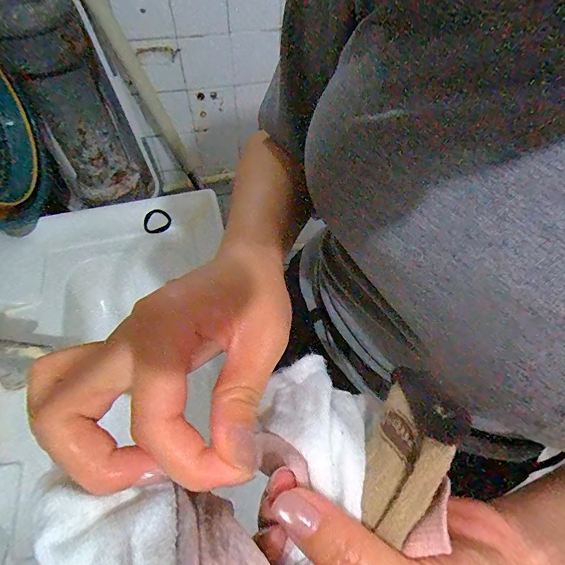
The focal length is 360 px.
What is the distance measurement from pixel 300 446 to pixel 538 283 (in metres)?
0.113

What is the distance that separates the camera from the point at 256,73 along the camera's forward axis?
0.852m

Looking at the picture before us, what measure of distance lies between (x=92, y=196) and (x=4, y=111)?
7.91 inches

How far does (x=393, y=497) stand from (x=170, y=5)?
87.0 cm

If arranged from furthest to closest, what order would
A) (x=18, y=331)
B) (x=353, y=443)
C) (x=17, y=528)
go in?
(x=18, y=331)
(x=17, y=528)
(x=353, y=443)

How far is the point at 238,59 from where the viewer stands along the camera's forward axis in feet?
2.671

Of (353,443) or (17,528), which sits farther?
(17,528)

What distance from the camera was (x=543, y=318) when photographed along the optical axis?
0.466 ft

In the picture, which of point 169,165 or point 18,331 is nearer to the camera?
point 18,331

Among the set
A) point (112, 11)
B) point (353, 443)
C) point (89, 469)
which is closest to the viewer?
point (89, 469)

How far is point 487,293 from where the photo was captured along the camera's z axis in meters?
0.157

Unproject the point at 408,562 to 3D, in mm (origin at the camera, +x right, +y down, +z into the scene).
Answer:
(43, 96, 125)

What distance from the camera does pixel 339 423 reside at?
15.6 centimetres

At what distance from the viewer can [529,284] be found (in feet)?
0.475

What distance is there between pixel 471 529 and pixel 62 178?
2.580ft

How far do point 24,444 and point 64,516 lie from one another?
0.495 metres

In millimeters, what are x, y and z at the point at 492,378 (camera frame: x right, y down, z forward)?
(94, 43, 162)

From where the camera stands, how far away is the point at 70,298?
2.055ft

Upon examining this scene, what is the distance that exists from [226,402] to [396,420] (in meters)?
0.074

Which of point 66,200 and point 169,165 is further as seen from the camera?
point 169,165

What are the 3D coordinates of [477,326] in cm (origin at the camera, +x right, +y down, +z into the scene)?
(8.7, 1.9, 16.2)

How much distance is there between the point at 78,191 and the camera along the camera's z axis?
725 millimetres

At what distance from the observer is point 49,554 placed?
10.6 cm
